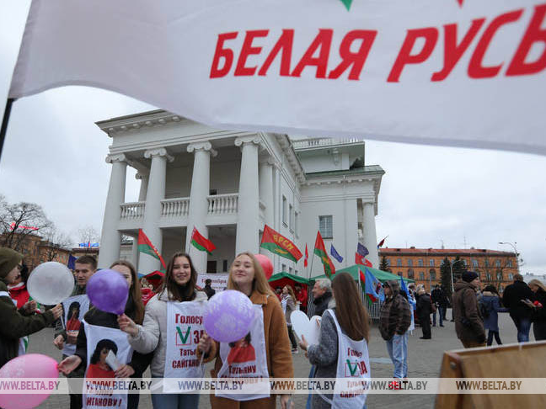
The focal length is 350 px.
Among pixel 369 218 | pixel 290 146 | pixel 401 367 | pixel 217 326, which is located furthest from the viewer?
pixel 369 218

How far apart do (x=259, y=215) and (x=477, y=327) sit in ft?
42.7

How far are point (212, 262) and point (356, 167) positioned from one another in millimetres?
18958

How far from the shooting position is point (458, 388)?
1122 millimetres

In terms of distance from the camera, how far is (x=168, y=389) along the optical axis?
2.67m

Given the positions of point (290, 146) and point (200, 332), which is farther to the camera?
point (290, 146)

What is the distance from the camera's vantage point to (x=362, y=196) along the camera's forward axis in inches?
1123

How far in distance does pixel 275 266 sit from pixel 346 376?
57.8 feet

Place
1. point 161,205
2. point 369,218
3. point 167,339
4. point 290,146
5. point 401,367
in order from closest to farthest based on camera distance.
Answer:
point 167,339 < point 401,367 < point 161,205 < point 290,146 < point 369,218

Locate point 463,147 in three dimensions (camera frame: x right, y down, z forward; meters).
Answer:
(0.71, -0.21, 1.34)

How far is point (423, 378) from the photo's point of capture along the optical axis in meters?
6.70

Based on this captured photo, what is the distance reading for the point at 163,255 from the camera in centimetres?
2245

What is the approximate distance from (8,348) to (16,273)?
66cm

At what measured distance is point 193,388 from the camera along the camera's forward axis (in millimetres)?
2810

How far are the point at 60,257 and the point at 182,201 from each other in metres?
63.6

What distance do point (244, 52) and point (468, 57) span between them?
3.08 feet

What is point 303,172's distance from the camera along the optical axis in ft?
92.8

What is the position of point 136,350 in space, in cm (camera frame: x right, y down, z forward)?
(-106, 114, 266)

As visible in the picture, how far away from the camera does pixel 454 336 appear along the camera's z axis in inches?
563

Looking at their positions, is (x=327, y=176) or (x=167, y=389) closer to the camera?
(x=167, y=389)

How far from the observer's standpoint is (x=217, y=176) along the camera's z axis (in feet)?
77.3

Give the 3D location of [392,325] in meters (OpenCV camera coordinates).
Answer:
(2.10, 2.14, 6.23)

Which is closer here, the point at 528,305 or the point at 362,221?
the point at 528,305
